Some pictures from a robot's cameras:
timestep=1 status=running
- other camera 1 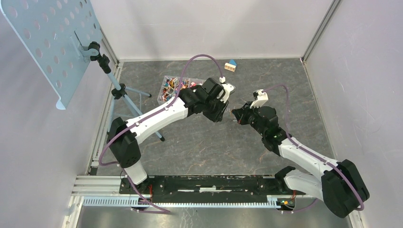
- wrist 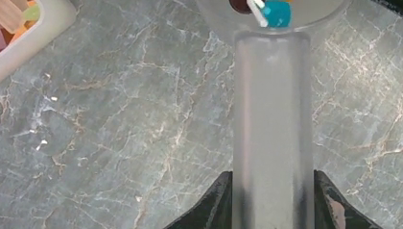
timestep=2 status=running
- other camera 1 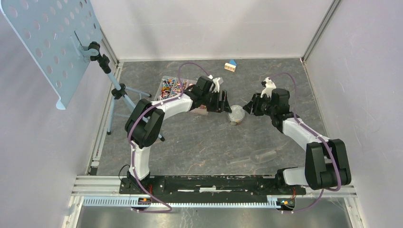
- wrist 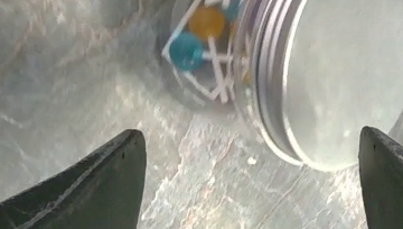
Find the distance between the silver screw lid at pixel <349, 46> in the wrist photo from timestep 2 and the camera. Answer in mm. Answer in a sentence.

The silver screw lid at pixel <349, 46> in the wrist photo from timestep 2 is at a depth of 152 millimeters.

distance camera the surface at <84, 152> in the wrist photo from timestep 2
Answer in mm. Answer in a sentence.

The distance between the lens and the surface at <84, 152> in the wrist photo from timestep 2 is 192 millimeters.

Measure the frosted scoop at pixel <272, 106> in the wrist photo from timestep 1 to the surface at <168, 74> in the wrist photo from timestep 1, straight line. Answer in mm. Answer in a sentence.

From the frosted scoop at pixel <272, 106> in the wrist photo from timestep 1 to the surface at <168, 74> in the wrist photo from timestep 1 it is 173 millimeters.

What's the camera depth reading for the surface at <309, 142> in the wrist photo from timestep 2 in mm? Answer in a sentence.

The surface at <309, 142> in the wrist photo from timestep 2 sits 155 millimeters from the camera.

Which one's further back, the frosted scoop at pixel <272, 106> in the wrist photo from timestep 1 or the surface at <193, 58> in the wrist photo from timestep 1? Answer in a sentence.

Between the frosted scoop at pixel <272, 106> in the wrist photo from timestep 1 and the surface at <193, 58> in the wrist photo from timestep 1, the one lying at greater depth is the surface at <193, 58> in the wrist photo from timestep 1.

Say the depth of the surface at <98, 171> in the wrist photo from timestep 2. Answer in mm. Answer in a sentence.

The camera is separated from the surface at <98, 171> in the wrist photo from timestep 2 by 112 millimeters.

